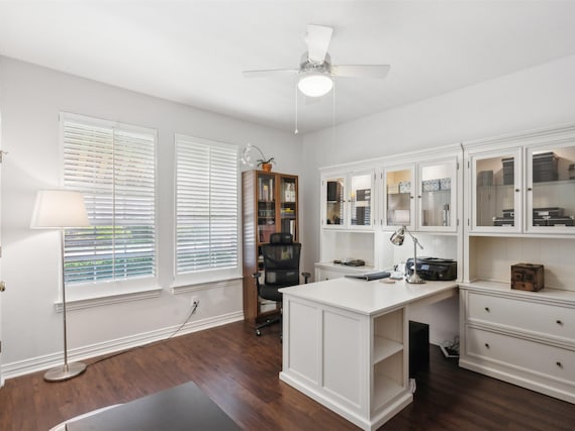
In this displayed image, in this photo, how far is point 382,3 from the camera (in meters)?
2.08

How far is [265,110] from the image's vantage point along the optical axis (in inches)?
162

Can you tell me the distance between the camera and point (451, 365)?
3.03 meters

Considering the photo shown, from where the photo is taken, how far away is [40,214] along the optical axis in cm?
264

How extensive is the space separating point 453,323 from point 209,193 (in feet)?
10.6

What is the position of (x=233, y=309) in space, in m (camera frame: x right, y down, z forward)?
(-0.73, 1.28, 4.37)

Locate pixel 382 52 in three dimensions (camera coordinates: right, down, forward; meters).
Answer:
(0.80, -1.37, 2.69)

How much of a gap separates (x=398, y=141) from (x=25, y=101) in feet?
12.9

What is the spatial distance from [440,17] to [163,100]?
297cm

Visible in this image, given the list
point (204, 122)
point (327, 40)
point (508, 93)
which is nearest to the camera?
point (327, 40)

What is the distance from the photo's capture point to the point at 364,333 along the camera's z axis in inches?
83.6

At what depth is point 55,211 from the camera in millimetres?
2670

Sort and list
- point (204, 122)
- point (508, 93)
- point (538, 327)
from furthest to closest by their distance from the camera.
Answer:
1. point (204, 122)
2. point (508, 93)
3. point (538, 327)

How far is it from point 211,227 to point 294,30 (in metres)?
2.59

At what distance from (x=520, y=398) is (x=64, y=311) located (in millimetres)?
3900

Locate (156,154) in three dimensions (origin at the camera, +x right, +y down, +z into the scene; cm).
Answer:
(-152, -70, 370)

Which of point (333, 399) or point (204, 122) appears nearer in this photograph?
point (333, 399)

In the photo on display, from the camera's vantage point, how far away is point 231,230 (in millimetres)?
4385

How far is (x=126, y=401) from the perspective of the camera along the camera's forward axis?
96.4 inches

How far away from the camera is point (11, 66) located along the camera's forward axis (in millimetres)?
2841

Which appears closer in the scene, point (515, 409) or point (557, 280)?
point (515, 409)

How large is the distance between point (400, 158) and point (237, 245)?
2.39m

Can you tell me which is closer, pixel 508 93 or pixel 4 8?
pixel 4 8
